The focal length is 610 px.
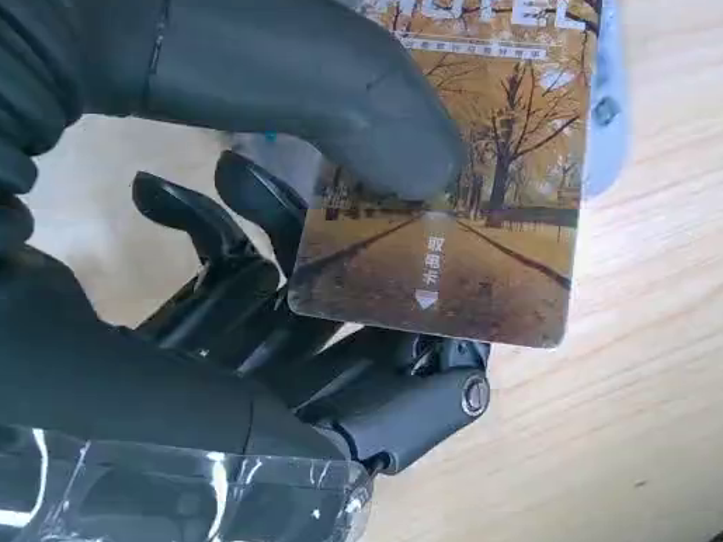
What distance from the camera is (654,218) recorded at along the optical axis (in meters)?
0.237

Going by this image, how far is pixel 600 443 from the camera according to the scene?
0.949 feet

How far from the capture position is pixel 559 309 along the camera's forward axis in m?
0.114

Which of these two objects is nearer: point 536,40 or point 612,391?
point 536,40

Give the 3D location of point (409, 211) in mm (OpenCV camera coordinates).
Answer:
(10, -12, 122)

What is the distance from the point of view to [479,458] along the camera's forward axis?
0.280 metres

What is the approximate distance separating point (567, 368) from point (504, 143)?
0.569ft

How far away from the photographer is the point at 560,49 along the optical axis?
0.396 feet

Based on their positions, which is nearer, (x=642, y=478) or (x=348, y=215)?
(x=348, y=215)

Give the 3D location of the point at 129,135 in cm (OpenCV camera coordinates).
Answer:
(-7.4, -4.4, 20.9)

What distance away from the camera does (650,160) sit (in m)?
0.224

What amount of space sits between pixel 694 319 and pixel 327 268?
0.699 ft

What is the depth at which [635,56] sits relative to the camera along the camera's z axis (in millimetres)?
205

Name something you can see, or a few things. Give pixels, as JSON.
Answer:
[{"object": "hotel card", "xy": [475, 159]}]

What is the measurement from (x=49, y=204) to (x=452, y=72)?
0.506ft

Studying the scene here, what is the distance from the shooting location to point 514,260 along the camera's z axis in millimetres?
116

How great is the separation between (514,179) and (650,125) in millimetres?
133
